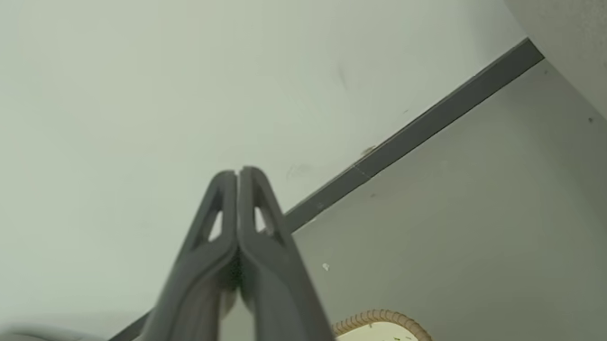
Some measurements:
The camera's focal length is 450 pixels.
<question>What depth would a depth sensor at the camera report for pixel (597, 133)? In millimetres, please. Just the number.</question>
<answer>545</answer>
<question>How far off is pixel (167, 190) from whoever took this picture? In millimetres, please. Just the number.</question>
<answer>726</answer>
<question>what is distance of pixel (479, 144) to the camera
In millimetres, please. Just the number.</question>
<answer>647</answer>
